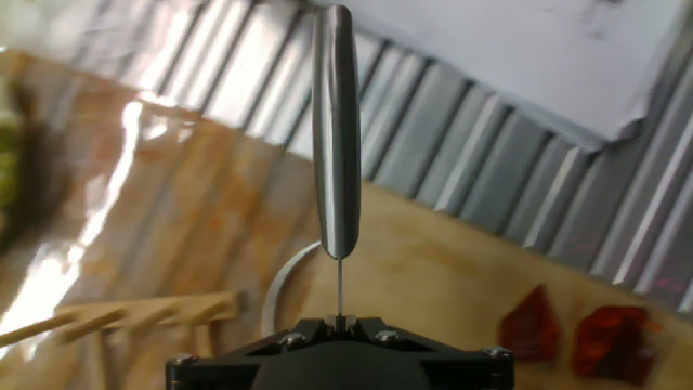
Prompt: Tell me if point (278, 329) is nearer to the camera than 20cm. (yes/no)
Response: No

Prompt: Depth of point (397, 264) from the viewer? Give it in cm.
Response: Point (397, 264) sits about 40.2cm away.

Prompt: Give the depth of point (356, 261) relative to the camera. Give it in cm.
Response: Looks like 40.3cm.

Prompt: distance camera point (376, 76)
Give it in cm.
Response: Its depth is about 42.6cm.

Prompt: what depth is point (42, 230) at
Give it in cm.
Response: Point (42, 230) sits about 43.2cm away.

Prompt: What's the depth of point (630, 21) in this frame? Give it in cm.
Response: Point (630, 21) sits about 41.0cm away.

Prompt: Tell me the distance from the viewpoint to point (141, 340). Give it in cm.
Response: I'd estimate 42.5cm.

